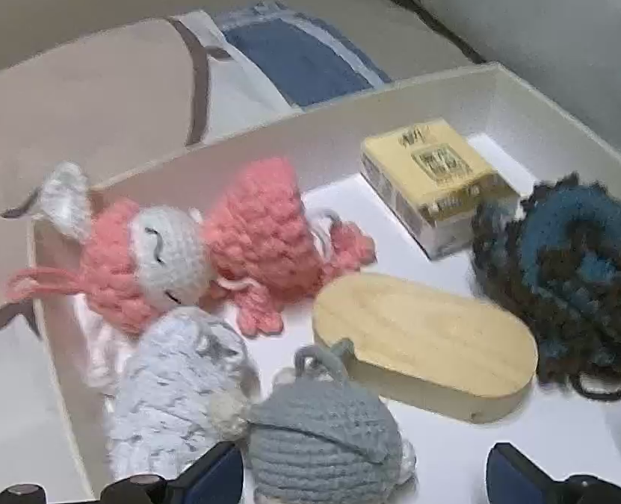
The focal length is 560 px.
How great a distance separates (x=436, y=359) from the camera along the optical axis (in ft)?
0.649

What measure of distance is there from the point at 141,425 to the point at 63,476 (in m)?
0.060

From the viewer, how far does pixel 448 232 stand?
0.810ft

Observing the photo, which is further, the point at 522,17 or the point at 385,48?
the point at 385,48

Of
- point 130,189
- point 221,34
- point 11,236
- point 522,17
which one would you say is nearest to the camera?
point 130,189

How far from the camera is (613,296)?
0.612 ft

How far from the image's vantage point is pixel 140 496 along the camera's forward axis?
0.092m

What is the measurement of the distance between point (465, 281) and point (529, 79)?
0.206 meters

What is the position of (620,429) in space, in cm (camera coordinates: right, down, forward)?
(12.8, 7.1, 19.6)

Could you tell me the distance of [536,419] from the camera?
0.202 m

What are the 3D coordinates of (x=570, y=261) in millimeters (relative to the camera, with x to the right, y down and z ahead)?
(100, 2, 199)

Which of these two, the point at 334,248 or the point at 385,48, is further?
the point at 385,48

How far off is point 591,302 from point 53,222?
21.5 centimetres

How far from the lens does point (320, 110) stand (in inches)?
10.52

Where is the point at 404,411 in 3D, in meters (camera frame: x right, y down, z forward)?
(0.036, 0.062, 0.206)

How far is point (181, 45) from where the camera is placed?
375 mm

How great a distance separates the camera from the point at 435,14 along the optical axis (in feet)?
1.469

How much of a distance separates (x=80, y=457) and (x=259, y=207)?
109 mm

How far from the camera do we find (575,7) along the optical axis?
33.4 centimetres

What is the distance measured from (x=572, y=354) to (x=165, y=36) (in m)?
0.349

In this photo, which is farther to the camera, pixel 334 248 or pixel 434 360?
pixel 334 248

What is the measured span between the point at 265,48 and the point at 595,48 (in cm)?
23.1

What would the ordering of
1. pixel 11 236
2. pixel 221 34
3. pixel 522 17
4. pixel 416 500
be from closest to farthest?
pixel 416 500 → pixel 11 236 → pixel 522 17 → pixel 221 34
